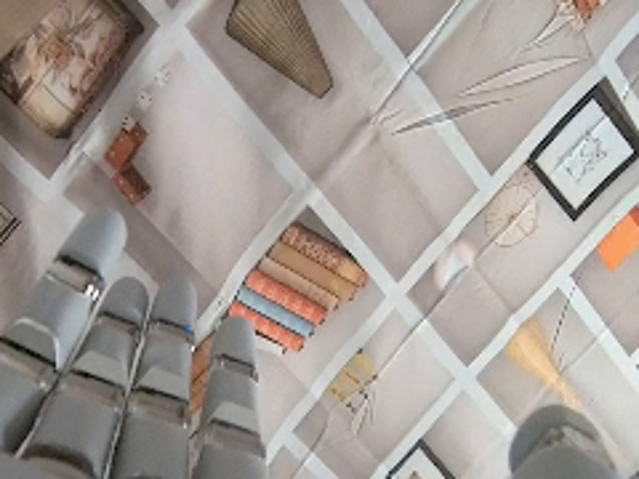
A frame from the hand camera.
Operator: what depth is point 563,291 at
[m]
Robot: I'd say 0.768 m.
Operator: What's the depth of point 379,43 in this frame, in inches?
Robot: The depth is 26.2 in.
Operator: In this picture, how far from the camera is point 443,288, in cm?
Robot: It's roughly 72.0 cm from the lens.
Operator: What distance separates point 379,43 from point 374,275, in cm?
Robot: I get 22.2 cm.
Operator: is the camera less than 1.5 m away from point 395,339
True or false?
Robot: True
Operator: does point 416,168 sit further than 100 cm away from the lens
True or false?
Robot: False
